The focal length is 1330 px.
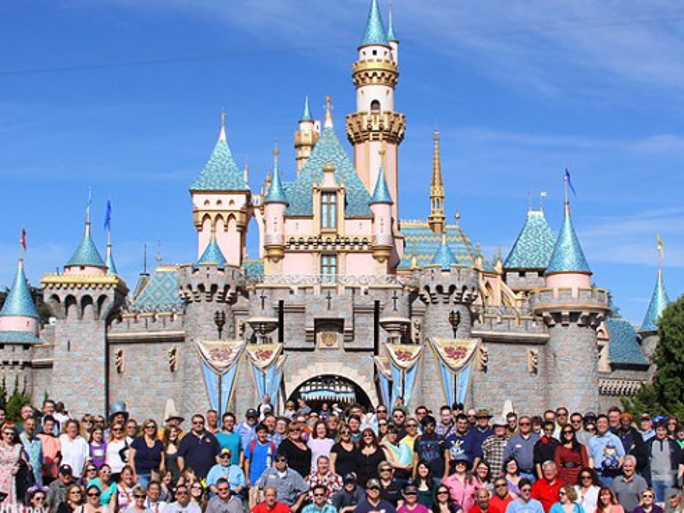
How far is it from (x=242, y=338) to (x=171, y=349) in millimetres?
2649

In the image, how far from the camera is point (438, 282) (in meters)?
40.4

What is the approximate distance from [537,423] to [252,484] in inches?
158

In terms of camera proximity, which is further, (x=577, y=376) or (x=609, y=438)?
(x=577, y=376)

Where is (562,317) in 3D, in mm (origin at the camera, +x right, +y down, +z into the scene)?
(7040, 1954, 42553)

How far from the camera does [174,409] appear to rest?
131ft

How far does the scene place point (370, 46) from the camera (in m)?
49.0

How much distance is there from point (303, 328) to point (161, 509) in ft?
81.9

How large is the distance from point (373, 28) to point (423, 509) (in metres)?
36.2

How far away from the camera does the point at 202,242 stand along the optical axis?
4738 cm

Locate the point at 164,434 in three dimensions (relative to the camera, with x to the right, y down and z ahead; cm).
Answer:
(-231, 232, 1739)

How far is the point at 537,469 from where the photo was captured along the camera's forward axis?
661 inches

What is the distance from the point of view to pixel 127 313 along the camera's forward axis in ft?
144

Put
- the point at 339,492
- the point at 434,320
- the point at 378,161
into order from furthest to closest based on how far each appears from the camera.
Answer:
the point at 378,161 > the point at 434,320 > the point at 339,492

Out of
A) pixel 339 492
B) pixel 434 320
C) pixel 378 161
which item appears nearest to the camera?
pixel 339 492

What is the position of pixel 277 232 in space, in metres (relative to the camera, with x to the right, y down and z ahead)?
(-2.09, -0.76, 43.00)

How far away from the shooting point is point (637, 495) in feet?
52.0

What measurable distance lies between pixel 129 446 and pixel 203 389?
22.5m

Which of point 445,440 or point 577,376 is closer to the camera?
point 445,440

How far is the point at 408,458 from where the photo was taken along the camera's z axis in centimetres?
1689

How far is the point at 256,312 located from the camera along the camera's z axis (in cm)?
3994

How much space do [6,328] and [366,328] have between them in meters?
16.1

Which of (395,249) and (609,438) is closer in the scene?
(609,438)
